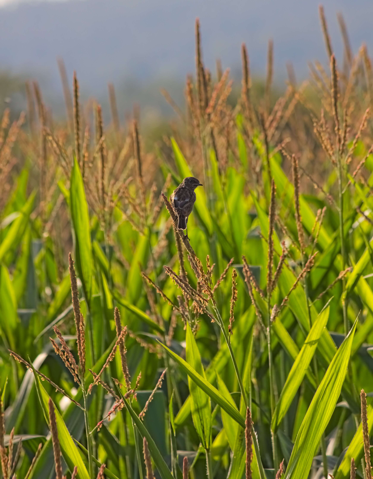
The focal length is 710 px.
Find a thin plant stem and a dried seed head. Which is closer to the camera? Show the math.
Thin plant stem: at (342, 238), depth ≈ 185.5 cm
Dried seed head: at (76, 312), depth ≈ 138.5 cm
Depths: 138.5 < 185.5
Closer to the camera: dried seed head
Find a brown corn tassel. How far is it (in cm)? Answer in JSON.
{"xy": [335, 98], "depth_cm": 175.1}
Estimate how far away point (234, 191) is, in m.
2.666
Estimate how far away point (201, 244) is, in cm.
260.3
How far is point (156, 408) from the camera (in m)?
2.035
